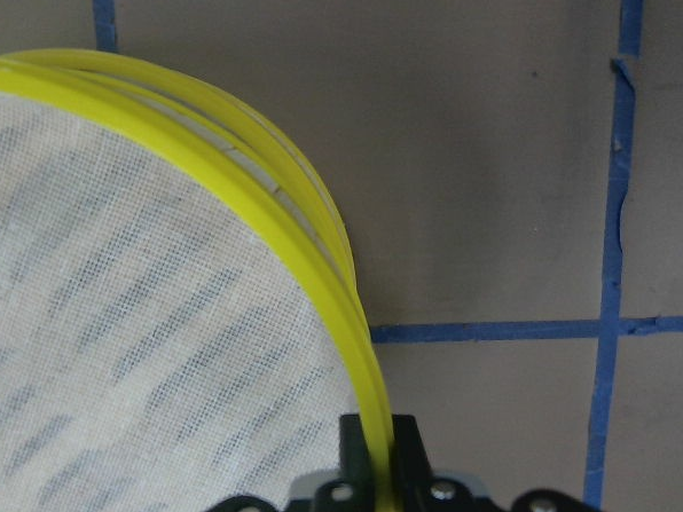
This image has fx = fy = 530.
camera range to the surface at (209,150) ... 12.0 cm.
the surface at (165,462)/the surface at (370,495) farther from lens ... The surface at (165,462).
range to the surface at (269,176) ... 13.5 cm.
